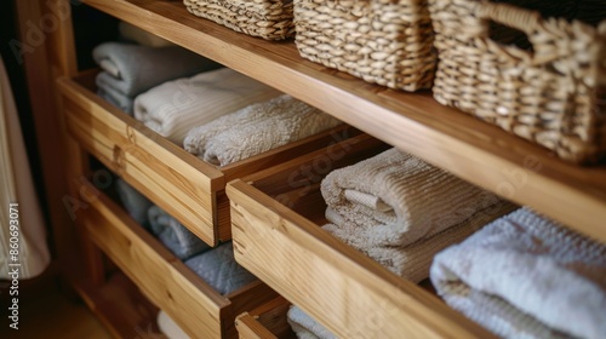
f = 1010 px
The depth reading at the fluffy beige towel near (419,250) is 1.54 m.
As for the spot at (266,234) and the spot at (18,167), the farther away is the spot at (18,167).
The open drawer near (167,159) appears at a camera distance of 1.73 m.
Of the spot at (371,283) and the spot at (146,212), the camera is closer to the spot at (371,283).
